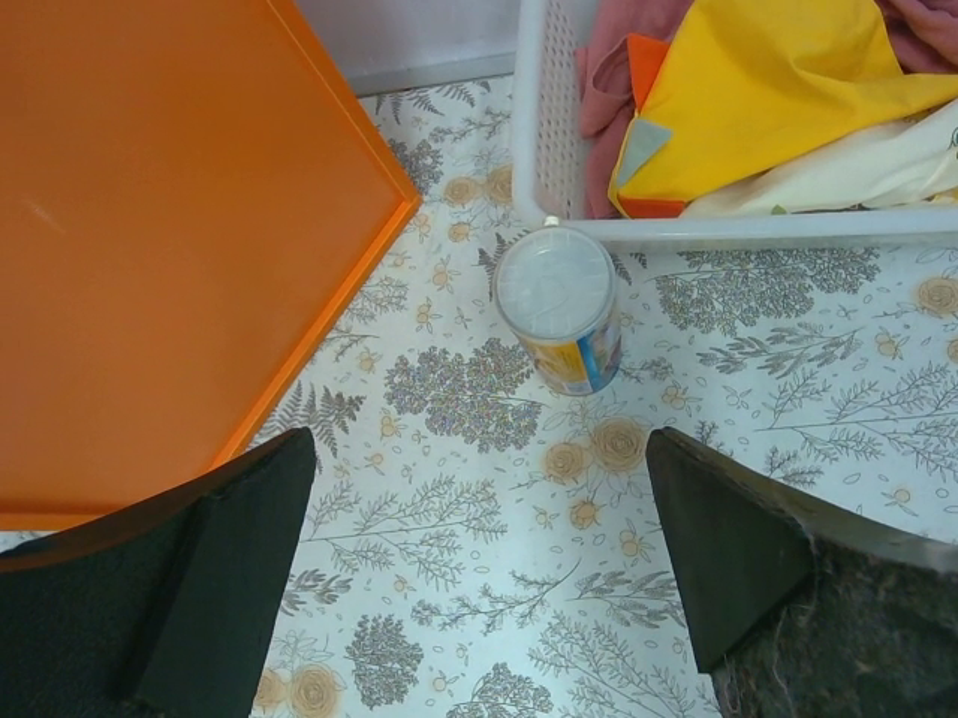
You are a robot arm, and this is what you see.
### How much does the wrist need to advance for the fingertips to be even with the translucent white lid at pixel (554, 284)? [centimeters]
15.1 centimeters

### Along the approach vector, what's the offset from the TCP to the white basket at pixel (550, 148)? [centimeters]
29.4 centimeters

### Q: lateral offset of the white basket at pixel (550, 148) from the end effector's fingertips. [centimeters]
4.5 centimeters right

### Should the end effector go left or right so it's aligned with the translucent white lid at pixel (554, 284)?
Right

